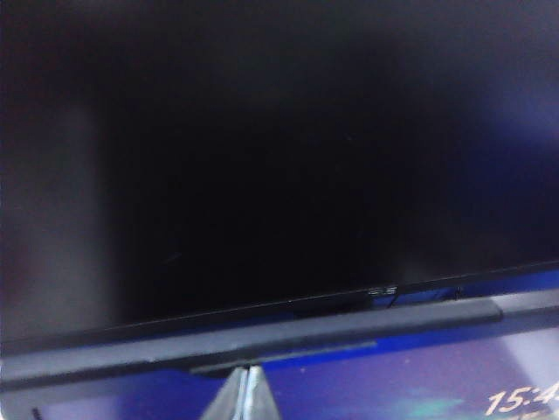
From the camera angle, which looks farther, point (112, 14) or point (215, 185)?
point (215, 185)

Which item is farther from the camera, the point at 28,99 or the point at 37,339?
the point at 37,339

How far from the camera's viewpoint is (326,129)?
249 millimetres

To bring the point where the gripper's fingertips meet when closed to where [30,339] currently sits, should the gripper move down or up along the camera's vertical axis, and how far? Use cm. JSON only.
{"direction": "down", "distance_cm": 4.1}

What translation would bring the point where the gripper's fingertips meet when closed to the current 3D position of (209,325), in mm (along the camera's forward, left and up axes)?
(190, 46, -44)

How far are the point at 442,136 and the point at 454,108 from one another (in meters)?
0.02

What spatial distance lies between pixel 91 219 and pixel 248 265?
4.05 inches

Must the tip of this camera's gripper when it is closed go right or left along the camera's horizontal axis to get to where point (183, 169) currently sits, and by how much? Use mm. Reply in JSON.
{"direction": "left", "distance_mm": 50}

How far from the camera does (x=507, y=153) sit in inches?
12.09

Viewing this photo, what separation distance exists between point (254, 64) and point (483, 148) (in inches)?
7.29

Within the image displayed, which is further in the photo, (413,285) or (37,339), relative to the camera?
(413,285)

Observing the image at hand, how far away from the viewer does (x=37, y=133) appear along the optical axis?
0.20m

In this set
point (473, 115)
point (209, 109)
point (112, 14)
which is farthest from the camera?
point (473, 115)

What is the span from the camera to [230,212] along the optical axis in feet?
0.83

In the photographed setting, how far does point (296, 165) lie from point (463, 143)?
12.9cm

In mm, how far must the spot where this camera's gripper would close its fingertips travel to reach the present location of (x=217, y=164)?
158

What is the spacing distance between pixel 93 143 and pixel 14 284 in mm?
95

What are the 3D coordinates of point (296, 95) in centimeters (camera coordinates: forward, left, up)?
(23.3, -0.6, 6.8)

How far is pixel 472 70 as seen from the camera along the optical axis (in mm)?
265

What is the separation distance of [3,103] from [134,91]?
59mm

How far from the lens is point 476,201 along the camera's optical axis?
319 mm

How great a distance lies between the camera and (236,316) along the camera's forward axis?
29.0 cm

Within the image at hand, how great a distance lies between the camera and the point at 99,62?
0.20m

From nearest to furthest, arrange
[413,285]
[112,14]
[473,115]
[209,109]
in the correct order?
[112,14], [209,109], [473,115], [413,285]

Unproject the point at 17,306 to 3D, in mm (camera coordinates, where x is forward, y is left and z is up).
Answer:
(233, 157, -56)

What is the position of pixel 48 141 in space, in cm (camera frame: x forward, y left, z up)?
(20.1, 12.0, 3.5)

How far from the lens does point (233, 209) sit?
251 millimetres
